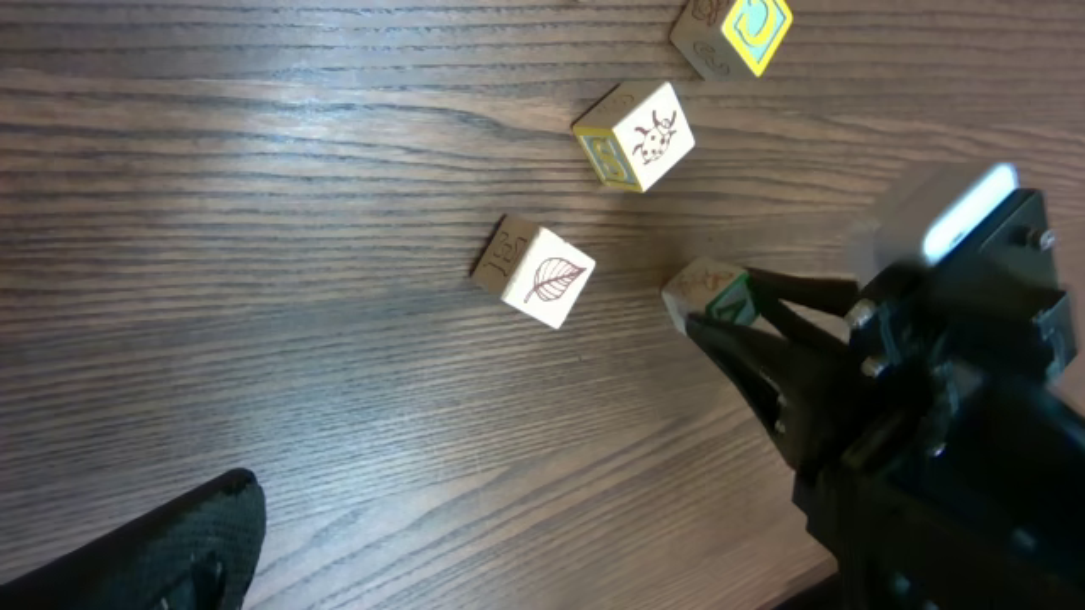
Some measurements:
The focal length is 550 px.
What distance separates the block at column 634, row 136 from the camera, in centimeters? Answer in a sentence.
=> The estimated depth of the block at column 634, row 136 from the camera is 20.3 cm.
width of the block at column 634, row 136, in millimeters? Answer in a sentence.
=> From the image, the width of the block at column 634, row 136 is estimated at 40 mm.
